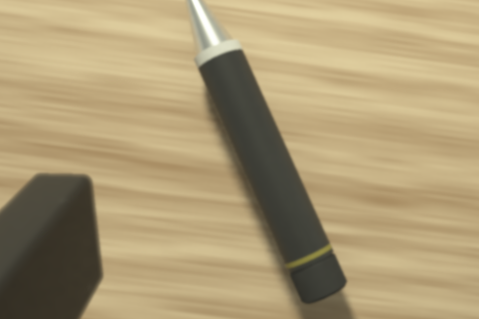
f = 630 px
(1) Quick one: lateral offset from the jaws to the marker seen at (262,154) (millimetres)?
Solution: 15mm left
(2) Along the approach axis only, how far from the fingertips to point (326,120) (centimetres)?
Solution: roughly 10.1cm
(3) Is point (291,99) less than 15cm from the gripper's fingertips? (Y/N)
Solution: Y
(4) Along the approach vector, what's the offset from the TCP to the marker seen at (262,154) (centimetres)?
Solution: roughly 8.0cm
